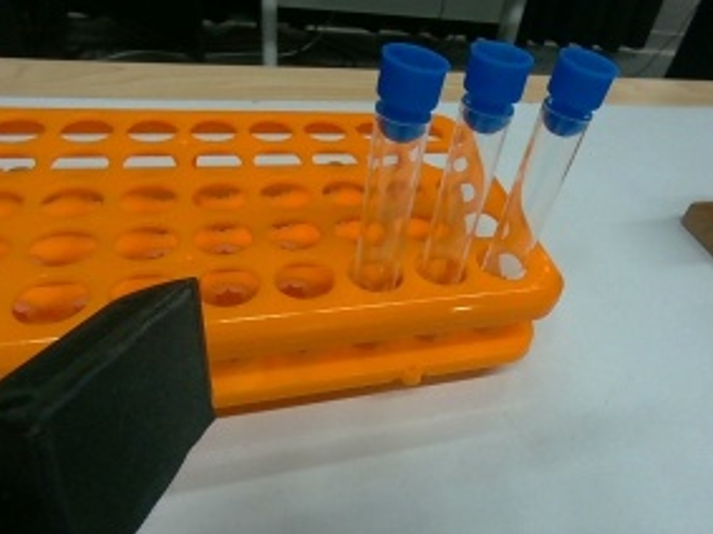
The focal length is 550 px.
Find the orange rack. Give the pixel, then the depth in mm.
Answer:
[79, 248], 178 mm

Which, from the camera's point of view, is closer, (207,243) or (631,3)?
(207,243)

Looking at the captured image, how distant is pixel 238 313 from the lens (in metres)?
0.160

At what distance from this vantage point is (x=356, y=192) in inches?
8.52

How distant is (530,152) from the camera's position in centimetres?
15.9

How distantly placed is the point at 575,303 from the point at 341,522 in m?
0.147

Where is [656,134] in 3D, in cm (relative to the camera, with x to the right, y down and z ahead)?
(22.6, -10.0, 39.0)

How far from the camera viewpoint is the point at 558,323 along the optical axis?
0.234 meters

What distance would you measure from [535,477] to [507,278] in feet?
0.226

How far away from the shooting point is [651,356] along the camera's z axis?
224 mm

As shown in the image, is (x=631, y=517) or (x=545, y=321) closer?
(x=631, y=517)

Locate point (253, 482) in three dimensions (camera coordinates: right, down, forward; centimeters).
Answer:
(-3.1, 6.7, 17.2)

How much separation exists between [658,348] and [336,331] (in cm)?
15.4

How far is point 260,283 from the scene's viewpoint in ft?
0.555

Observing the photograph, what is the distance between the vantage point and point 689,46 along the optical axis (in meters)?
1.316

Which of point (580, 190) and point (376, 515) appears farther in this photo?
point (580, 190)

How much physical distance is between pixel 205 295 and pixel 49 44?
5.832 feet

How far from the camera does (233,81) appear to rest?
0.419m
